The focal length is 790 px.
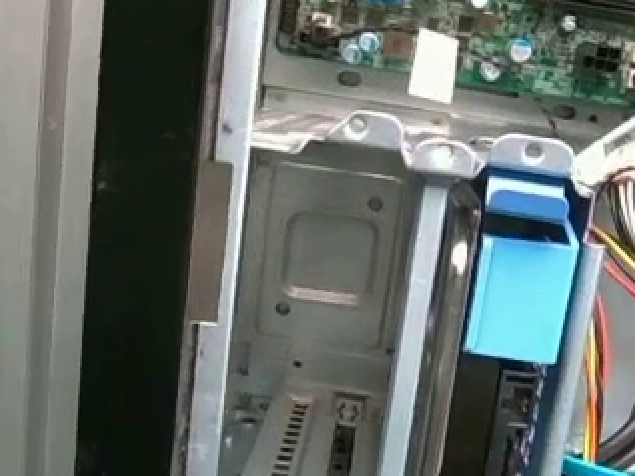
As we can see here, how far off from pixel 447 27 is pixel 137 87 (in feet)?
0.561

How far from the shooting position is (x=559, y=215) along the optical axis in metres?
0.156

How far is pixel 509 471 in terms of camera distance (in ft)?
0.582

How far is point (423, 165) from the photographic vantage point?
6.33 inches

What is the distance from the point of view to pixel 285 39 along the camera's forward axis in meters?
0.301

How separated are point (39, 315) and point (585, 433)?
0.226 metres

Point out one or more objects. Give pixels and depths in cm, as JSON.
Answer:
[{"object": "disk", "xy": [519, 273], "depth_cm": 16.5}, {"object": "black case wall", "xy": [165, 273], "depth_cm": 15.5}]

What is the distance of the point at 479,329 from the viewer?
0.552 feet

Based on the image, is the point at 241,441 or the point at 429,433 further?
the point at 241,441

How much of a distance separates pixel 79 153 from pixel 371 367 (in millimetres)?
146

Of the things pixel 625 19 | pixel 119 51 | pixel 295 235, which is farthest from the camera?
pixel 295 235

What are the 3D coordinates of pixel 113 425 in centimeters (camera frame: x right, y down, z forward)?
(-4.0, 3.7, 16.2)

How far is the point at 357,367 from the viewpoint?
0.334 metres

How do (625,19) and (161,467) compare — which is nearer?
(161,467)

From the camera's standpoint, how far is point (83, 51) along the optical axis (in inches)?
12.81

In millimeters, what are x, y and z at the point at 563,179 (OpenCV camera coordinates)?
(51, -12, 160)

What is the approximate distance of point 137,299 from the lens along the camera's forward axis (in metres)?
0.156

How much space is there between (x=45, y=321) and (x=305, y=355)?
109 millimetres
